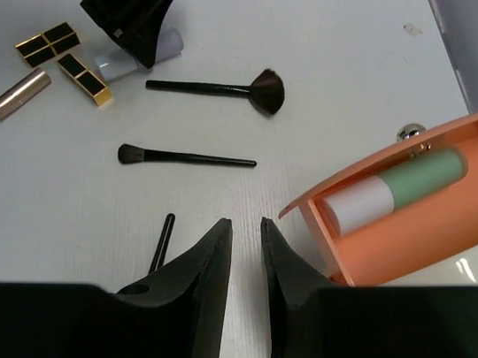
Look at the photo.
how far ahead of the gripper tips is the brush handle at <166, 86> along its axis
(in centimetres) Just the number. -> 31.9
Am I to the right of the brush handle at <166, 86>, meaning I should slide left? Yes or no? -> Yes
